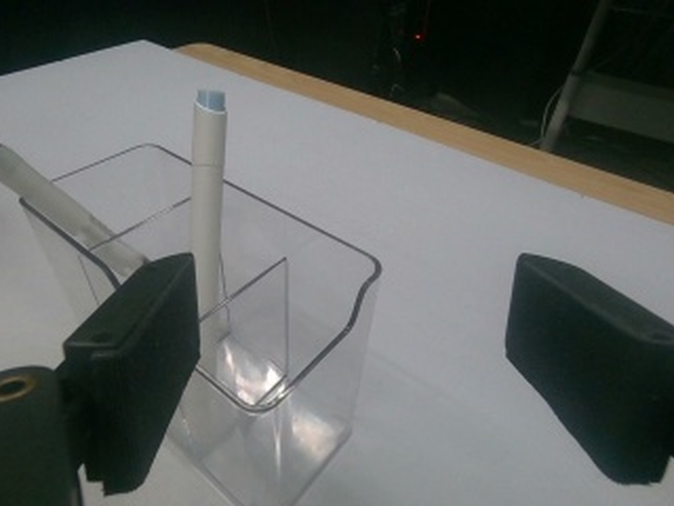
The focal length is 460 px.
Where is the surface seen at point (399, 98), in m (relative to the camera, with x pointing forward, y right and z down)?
(2.049, 0.270, -0.685)

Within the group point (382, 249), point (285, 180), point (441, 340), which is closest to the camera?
point (441, 340)

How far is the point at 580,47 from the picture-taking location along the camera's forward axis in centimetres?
158.3

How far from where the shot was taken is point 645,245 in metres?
0.343

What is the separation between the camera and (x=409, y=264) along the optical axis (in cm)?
30.6

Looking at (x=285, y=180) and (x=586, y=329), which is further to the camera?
(x=285, y=180)

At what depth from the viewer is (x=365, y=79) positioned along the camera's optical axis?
5.458 ft

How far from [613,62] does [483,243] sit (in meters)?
1.754

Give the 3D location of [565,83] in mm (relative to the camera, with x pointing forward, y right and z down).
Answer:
(1554, 747, -557)

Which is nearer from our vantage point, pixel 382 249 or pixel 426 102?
pixel 382 249

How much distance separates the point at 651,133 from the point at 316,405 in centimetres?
174.6

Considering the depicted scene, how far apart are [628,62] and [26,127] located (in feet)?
6.210

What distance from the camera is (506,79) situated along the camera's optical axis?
183.1cm

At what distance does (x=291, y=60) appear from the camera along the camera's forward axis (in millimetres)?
1600

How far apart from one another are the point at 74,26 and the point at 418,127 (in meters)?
0.962

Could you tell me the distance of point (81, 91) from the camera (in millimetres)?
486

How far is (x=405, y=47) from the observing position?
1972 mm

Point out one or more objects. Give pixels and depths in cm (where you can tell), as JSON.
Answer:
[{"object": "translucent pen", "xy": [34, 184], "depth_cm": 15.7}, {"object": "clear divided container", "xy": [352, 262]}, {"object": "white pen", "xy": [207, 190], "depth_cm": 17.5}]
